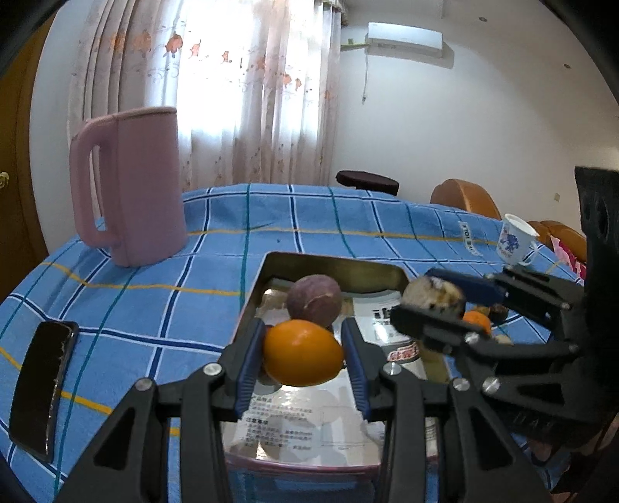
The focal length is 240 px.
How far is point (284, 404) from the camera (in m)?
0.149
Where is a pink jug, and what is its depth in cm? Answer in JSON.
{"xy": [145, 231], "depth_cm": 26.6}
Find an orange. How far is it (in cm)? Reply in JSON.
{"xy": [301, 353], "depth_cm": 10.0}
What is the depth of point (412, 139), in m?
2.069
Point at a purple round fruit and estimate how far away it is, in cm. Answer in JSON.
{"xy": [314, 299], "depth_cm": 19.0}
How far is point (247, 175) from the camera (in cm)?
133.9
